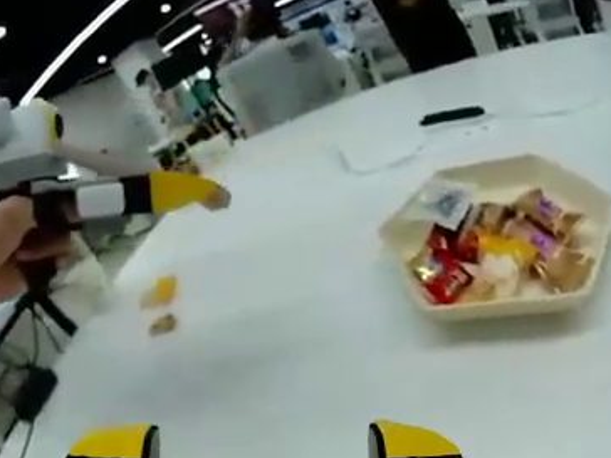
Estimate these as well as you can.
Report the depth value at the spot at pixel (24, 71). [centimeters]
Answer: Estimated at 325.1 centimeters.
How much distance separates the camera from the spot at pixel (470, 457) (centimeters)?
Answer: Approximately 15.2 centimeters.
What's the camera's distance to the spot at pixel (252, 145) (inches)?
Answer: Its depth is about 41.6 inches.
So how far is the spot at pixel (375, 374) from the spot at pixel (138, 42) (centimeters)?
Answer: Best guess: 594.7 centimeters.
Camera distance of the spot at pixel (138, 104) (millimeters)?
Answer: 4834 millimeters or so.
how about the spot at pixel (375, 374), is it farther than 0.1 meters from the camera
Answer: Yes
